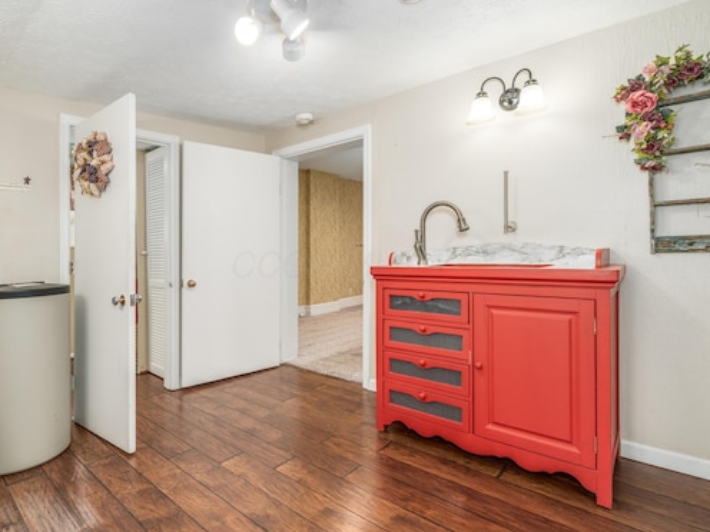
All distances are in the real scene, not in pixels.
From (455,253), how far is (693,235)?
1.16m

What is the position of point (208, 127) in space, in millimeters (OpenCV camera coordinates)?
(-1346, -1258, 3499)

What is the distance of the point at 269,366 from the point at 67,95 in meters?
2.69

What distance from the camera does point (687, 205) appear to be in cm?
205

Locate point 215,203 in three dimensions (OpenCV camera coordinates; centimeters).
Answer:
(-120, -53, 329)

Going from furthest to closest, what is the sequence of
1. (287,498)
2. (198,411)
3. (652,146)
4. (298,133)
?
(298,133), (198,411), (652,146), (287,498)

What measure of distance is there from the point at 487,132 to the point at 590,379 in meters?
1.58

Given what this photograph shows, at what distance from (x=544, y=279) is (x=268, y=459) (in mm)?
1661

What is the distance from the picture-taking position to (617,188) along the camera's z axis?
221 centimetres

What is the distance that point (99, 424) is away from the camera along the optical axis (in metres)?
2.32

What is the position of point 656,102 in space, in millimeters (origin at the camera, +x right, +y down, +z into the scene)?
(1456, -801, 2061)

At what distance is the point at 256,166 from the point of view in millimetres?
3561

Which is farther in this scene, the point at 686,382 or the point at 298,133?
the point at 298,133

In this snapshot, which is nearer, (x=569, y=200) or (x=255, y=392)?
(x=569, y=200)

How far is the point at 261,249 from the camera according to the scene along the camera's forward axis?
11.9 feet

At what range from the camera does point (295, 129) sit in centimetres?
366

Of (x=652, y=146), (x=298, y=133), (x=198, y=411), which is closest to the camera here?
(x=652, y=146)

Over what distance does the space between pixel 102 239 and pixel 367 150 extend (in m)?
1.99

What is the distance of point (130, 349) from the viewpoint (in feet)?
6.92

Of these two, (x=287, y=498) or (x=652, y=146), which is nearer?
(x=287, y=498)

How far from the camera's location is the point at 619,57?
220 cm

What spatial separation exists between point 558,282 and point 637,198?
740 mm

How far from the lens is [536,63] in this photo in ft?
7.98
